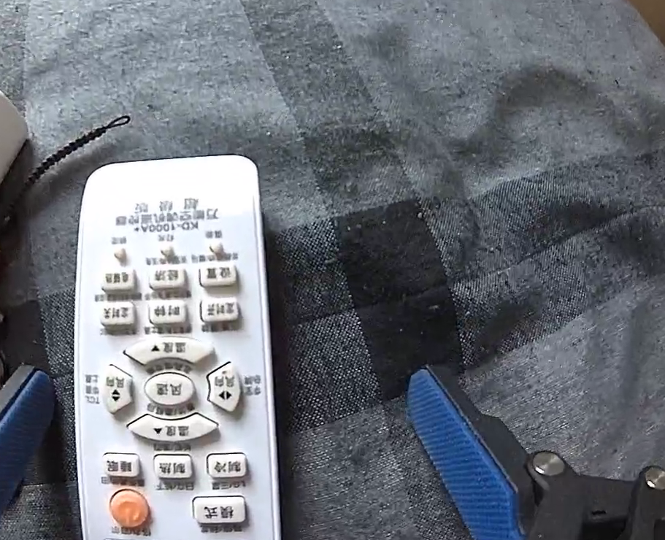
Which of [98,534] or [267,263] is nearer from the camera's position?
[98,534]

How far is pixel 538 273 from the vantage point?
0.132m

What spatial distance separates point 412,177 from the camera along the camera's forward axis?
0.444 feet

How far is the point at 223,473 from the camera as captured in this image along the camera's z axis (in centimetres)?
9.0

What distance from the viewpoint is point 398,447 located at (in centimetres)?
11.0

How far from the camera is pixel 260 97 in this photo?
0.136 meters

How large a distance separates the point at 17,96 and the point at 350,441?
0.512 feet

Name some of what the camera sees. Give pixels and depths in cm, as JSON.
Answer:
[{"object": "white remote control", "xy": [178, 392], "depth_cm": 9.2}]

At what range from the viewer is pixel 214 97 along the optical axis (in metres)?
0.133

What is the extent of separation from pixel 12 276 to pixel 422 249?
0.120m

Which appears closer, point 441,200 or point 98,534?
point 98,534

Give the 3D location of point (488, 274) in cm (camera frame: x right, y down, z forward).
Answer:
(4.7, 0.2, 12.9)

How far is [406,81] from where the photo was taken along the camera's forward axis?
0.149 metres

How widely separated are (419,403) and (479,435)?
0.077 ft

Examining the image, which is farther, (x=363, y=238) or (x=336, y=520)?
(x=363, y=238)

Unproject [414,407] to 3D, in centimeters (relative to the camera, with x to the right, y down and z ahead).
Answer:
(2.2, 3.5, 11.0)

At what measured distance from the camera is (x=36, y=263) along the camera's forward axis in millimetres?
108

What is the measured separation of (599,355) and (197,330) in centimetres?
12.1
